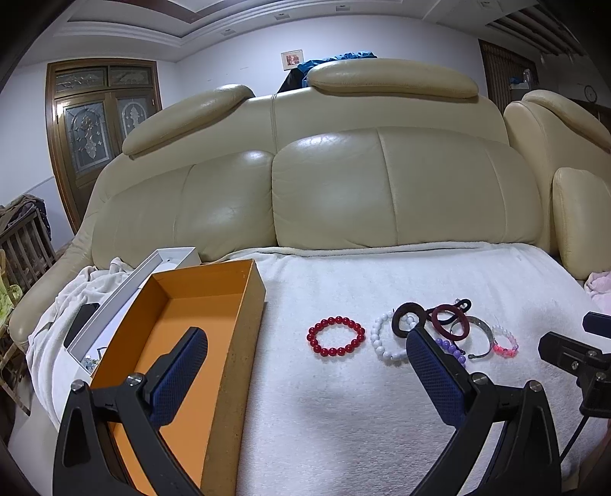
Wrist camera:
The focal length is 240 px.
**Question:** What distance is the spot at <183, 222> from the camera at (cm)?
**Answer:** 50.4 centimeters

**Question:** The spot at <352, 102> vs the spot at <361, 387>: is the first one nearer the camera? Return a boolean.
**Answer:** false

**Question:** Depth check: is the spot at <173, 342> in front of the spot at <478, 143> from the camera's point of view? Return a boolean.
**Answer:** true

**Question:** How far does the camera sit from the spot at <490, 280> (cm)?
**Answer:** 29.4 centimeters

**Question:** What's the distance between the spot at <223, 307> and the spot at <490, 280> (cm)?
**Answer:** 42.9 centimeters

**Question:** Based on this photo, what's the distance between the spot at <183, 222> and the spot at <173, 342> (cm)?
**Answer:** 31.7 centimeters

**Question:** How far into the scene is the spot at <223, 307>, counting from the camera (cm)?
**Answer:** 33.6 centimeters

